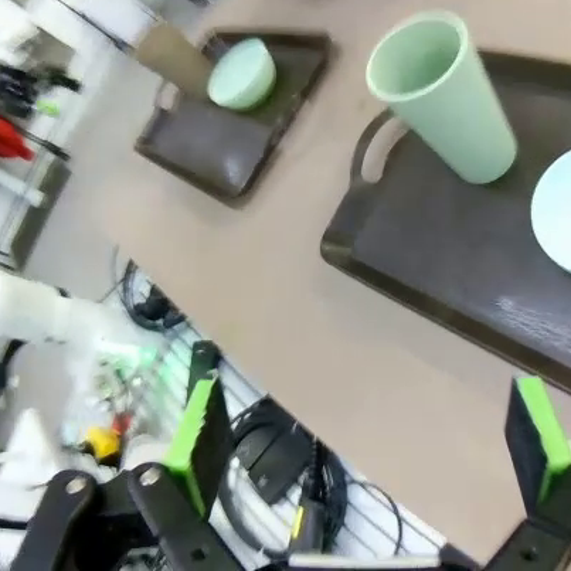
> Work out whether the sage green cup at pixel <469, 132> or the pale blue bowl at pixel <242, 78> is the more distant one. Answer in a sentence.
My answer is the pale blue bowl.
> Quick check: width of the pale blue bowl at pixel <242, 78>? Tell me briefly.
Somewhere near 11 centimetres.
